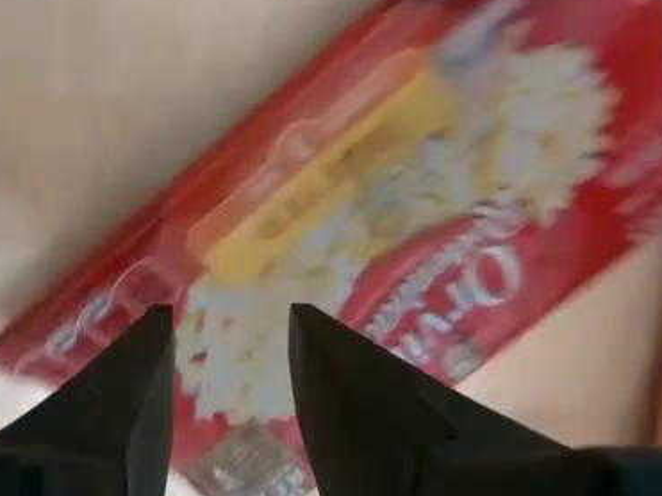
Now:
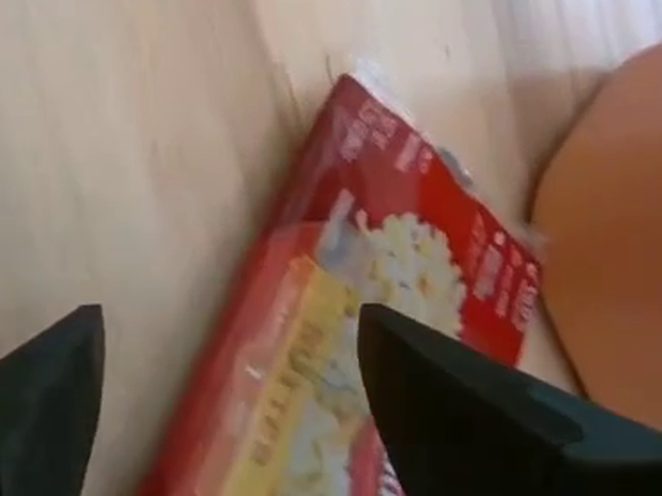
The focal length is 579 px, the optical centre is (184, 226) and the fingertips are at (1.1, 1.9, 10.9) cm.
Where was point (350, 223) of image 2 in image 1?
[497, 33]
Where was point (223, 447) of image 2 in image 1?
[231, 208]
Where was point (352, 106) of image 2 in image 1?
out of view
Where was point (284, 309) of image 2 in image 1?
[364, 99]
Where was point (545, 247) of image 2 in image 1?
out of view
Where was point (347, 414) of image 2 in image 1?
[383, 231]
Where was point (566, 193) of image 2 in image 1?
out of view
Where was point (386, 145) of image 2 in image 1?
out of view
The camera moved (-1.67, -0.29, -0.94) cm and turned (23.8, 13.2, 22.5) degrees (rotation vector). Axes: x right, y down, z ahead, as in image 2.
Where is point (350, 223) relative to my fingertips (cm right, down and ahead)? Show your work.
In image 1: (497, 33)
Lens distortion: small
With the camera's turn undone = (497, 33) rotated by (-23.8, -13.2, -22.5) degrees = (289, 215)
Parallax in x = 289 - 350 = -61 px
Pixels from centre = 289 - 184 = 105 px
Depth = (focal length * move right - pixels from centre * move ahead) / parallax = (579 * (-1.67) - 105 * (-0.94)) / (-61) = (-966.93 - (-98.7)) / (-61) = -868.23 / (-61) = 14.2 cm
Right of the camera = (x - centre x) * depth / focal length = (350 - 184) * 14.2 / 579 = 4.1 cm
Down from the camera = (y - centre y) * depth / focal length = (223 - 226) * 14.2 / 579 = -0.1 cm
Offset = (right, down, depth) - fingertips = (4.1, -0.1, 14.2) - (1.1, 1.9, 10.9) = (3.0, -2.0, 3.3) cm
Would the fingertips close on that exact spot? no
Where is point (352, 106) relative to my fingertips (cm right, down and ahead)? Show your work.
In image 1: out of view, so can't triangulate
Depth ≈ 15.1 cm
Right of the camera = (x - centre x) * depth / focal length = (352 - 184) * 15.1 / 579 = 4.4 cm
Down from the camera = (y - centre y) * depth / focal length = (106 - 226) * 15.1 / 579 = -3.1 cm
Offset = (right, down, depth) - fingertips = (4.4, -3.1, 15.1) - (1.1, 1.9, 10.9) = (3.3, -5.0, 4.2) cm
Would the fingertips close on that exact spot? no
